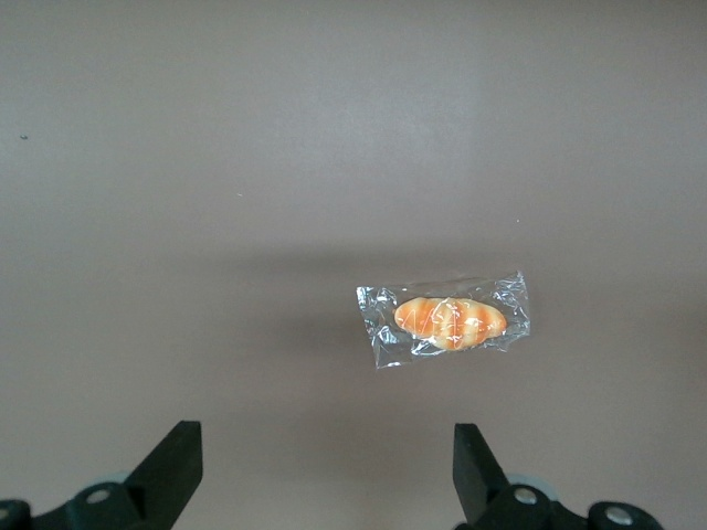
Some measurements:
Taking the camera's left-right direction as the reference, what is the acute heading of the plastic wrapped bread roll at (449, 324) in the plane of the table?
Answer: ~2 degrees
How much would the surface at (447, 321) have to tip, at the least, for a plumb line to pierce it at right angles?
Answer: ~9 degrees
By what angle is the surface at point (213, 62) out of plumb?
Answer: ~90 degrees
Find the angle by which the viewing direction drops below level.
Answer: ~79 degrees
